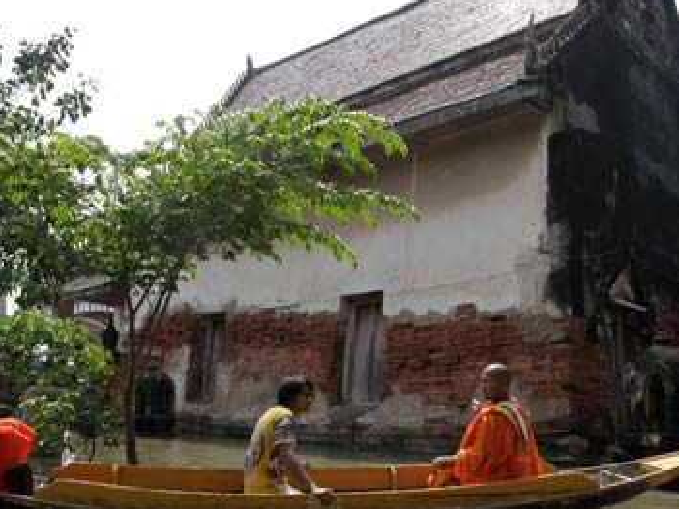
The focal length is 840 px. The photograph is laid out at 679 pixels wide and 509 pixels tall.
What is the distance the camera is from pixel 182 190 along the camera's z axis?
301 inches

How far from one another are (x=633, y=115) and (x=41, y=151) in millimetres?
9585

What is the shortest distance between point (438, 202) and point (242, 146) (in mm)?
5456

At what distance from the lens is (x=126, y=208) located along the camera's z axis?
7.71 meters

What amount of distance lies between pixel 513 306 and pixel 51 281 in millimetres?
5830

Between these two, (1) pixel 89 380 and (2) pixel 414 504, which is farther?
(1) pixel 89 380

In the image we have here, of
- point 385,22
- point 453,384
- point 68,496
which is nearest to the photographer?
point 68,496

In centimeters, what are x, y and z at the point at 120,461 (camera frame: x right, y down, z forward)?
(-247, 234, 930)

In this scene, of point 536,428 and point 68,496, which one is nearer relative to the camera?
point 68,496

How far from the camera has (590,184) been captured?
11.8m

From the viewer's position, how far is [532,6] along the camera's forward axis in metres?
14.0

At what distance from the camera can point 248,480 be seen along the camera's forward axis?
553cm

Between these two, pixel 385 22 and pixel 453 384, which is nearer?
pixel 453 384

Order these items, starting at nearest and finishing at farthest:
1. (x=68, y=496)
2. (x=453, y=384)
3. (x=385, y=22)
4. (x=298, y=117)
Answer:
1. (x=68, y=496)
2. (x=298, y=117)
3. (x=453, y=384)
4. (x=385, y=22)

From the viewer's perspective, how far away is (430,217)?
1254 centimetres

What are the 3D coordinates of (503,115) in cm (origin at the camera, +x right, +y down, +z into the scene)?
(225, -191, 1165)

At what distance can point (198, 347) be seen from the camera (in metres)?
15.9

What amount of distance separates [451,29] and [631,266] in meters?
5.72

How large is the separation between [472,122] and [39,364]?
669 cm

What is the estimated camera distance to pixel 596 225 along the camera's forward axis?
11714mm

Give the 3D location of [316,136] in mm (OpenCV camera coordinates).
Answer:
(-217, -1082, 7687)

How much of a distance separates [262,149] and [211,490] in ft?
10.4

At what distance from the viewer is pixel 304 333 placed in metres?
13.8
